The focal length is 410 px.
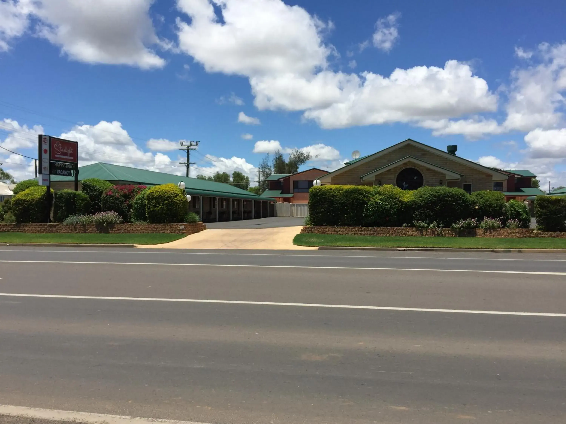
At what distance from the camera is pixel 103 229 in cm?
2256

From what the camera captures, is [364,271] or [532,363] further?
[364,271]

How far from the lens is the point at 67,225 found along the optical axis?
75.2 ft

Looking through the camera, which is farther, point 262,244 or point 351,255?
point 262,244

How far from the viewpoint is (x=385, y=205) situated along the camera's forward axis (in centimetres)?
2056

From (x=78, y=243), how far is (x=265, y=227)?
35.2ft

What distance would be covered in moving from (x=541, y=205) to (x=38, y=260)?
68.0 feet

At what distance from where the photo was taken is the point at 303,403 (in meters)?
3.73

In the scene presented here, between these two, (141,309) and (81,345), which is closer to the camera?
(81,345)

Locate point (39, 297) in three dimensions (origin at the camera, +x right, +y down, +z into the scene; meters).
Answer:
(-4.53, 1.60, 7.71)

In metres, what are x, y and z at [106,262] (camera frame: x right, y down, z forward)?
(-5.44, 1.56, 12.78)

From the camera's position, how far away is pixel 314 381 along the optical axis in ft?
13.6

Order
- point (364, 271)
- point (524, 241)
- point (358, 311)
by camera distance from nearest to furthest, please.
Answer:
point (358, 311)
point (364, 271)
point (524, 241)

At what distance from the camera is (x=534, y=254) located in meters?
15.4

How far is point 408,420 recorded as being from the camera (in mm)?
3453

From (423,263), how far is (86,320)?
9.33 m

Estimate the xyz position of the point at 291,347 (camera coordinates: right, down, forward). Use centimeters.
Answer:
(10, 167, 507)

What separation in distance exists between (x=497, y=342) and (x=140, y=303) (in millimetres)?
5581

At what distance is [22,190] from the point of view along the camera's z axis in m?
27.6

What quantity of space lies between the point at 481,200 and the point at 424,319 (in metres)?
16.2

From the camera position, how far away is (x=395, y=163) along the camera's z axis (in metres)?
26.9

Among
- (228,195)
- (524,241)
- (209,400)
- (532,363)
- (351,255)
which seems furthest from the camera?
(228,195)

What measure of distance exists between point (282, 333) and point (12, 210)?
2460cm
